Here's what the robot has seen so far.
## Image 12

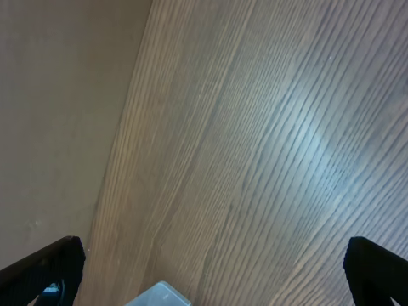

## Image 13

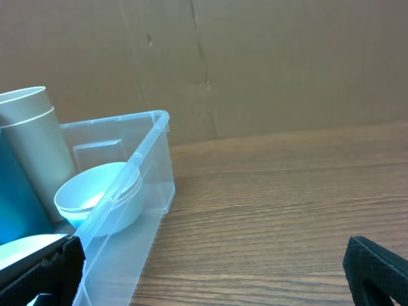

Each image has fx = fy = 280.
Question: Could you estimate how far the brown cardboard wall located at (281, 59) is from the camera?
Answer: 21.3 inches

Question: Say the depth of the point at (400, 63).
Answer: 20.1 inches

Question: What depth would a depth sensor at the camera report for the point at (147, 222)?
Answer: 14.1 inches

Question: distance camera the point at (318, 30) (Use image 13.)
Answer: 20.0 inches

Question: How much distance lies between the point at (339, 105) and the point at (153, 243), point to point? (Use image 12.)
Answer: 15.4 inches

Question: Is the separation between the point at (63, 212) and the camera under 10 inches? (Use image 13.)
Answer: No

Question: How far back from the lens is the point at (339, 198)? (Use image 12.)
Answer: 13.5 inches

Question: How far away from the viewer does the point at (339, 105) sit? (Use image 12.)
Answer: 12.9 inches

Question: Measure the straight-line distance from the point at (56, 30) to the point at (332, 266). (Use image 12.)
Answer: 18.3 inches

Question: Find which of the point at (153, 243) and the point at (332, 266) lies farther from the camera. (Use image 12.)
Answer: The point at (153, 243)

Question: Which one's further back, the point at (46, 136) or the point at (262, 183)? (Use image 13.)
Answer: The point at (262, 183)

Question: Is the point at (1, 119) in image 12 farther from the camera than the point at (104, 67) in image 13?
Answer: No

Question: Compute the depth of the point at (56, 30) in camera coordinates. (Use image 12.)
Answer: 13.4 inches

